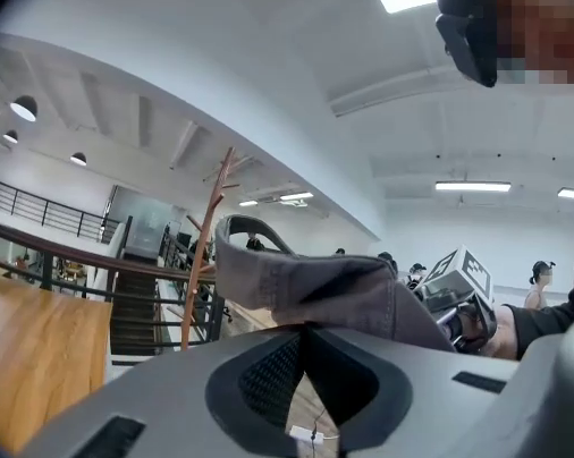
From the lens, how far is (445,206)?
299.9 cm

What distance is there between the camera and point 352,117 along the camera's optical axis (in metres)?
2.301

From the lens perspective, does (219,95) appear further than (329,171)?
No

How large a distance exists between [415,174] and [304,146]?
2.472 meters

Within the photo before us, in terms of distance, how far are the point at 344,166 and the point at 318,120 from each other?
82.7 centimetres

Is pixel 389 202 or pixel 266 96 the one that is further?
pixel 389 202

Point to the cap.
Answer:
(327, 293)

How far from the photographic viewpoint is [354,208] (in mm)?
2807

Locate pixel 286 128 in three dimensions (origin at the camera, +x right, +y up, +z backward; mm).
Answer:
(-23, 1104, -1755)

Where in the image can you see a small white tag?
[301, 434]

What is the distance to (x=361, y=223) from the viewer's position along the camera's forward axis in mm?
3030

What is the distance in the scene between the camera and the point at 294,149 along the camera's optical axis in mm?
1829

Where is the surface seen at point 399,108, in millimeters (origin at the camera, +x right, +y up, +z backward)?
(1526, 1737, -1839)

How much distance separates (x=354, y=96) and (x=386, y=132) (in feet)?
2.772

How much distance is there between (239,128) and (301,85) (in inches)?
46.56

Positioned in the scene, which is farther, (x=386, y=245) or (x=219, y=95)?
(x=386, y=245)

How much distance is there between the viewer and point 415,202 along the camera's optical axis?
3.529m

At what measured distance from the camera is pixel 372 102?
185.1cm

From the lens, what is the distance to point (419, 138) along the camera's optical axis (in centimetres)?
215.4
